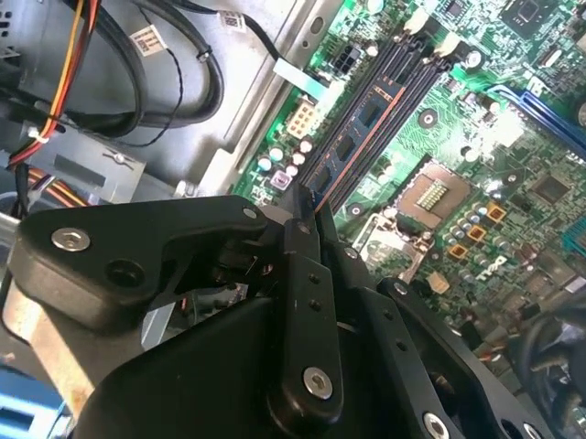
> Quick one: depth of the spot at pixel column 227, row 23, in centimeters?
I'd say 18.8 centimeters.
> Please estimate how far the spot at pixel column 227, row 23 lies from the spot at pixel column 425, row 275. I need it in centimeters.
About 22.1 centimeters apart.
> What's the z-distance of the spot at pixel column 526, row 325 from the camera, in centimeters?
Looks like 26.7 centimeters.
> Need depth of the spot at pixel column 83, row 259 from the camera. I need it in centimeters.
Maybe 6.7 centimeters.
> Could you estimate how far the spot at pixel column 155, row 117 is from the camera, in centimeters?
I'd estimate 22.2 centimeters.
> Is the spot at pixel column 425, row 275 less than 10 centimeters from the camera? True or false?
false
